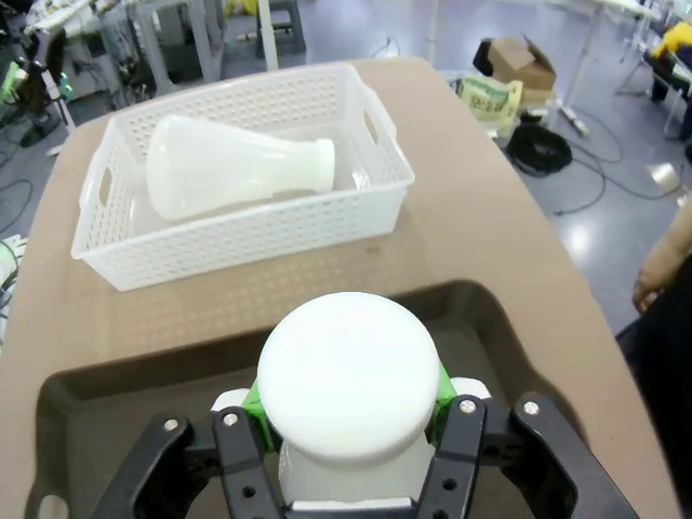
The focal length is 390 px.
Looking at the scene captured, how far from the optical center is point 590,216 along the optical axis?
1503 mm

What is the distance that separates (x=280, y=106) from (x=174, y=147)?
15.2cm

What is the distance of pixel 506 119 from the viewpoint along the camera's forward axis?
1595mm

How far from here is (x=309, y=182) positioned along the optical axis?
35.8cm

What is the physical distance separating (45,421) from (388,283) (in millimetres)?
319

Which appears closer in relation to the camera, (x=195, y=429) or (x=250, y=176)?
(x=195, y=429)

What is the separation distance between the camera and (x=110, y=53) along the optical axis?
1.716 m

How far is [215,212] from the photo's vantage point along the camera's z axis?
36.8cm

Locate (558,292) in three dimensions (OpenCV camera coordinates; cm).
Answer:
(19.2, 2.2, 32.0)

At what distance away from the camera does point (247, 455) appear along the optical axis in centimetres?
8.5

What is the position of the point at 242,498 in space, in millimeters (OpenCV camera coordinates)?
(-23, 51, 74)

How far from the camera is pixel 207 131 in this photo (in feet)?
1.055

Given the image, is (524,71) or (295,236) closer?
(295,236)

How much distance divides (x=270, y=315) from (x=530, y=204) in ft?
0.929

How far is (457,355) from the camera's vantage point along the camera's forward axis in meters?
0.288

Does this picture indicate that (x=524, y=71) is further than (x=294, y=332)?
Yes

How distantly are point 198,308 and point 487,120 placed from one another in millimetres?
1665

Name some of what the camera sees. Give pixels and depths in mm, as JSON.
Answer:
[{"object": "clamped flask", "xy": [347, 378], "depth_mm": 106}]
